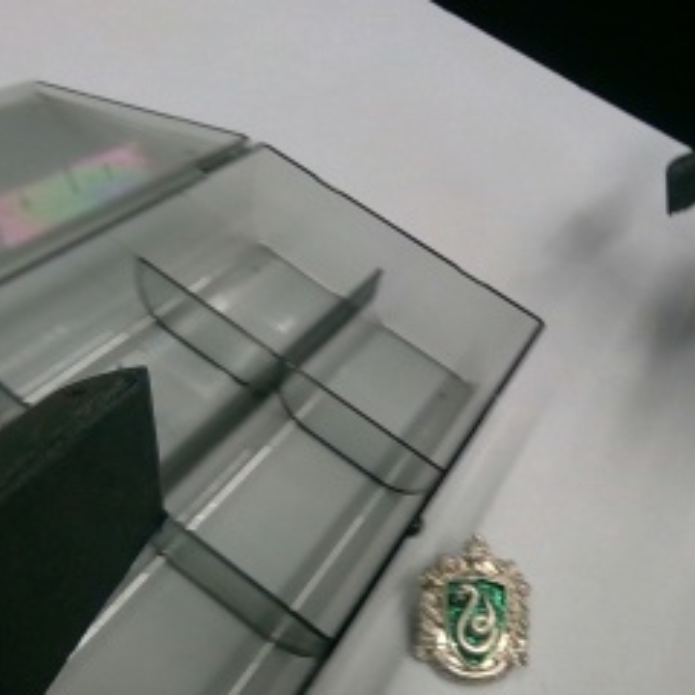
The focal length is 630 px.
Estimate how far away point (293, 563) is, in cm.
18.2
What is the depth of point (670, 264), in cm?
35.4
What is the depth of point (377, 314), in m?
0.249
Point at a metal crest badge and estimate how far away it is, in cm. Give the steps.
Position in the image: (473, 586)
Edges: (420, 606), (524, 610)
Span in pixels = sqrt((524 - 420)^2 + (610 - 606)^2) = 104 px
Actual span ≈ 3.1 cm
Depth = focal length * actual span / span in pixels = 630 * 3.1 / 104 = 18.8 cm
